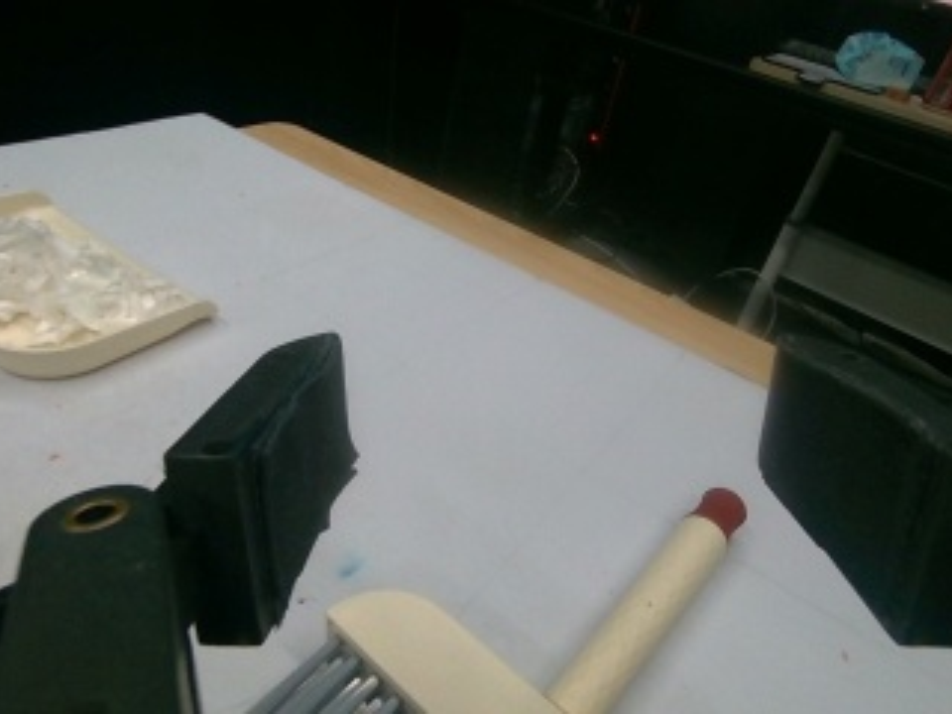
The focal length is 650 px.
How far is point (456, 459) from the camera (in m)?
0.316
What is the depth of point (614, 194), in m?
2.009
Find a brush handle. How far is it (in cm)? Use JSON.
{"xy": [629, 632], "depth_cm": 23.5}
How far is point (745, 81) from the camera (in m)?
1.017
